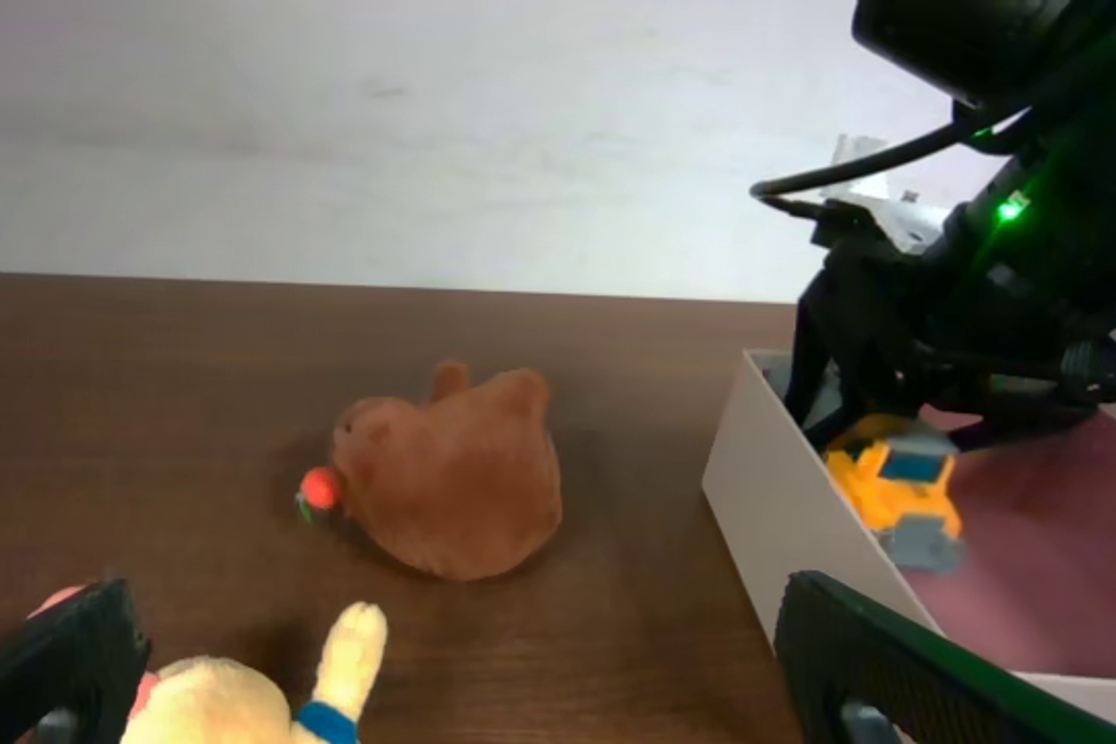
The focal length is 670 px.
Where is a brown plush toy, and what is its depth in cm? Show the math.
Pixel: (445, 482)
Opposite edges: (357, 403), (558, 518)
Size in pixels = sqrt((558 - 357)^2 + (518 - 403)^2) = 232 px
Actual size: about 11.0 cm
Depth = focal length * actual size / size in pixels = 670 * 11.0 / 232 = 31.8 cm
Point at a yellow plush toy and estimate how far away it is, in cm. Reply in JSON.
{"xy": [213, 703], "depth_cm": 19.8}
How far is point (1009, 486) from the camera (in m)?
0.373
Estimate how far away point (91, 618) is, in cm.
8.3
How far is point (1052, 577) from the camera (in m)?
0.349
